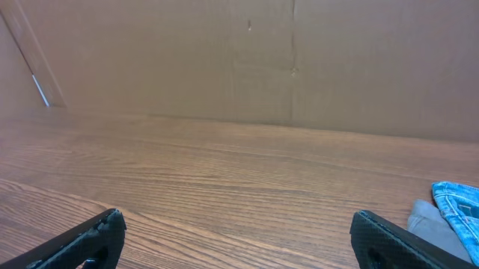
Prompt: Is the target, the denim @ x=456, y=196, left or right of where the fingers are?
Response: Right, as far as I can tell.

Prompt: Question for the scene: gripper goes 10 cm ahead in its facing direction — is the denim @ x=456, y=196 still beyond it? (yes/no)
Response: yes

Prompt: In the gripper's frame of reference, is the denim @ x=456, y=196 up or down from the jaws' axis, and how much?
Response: Move 14.6 cm down.

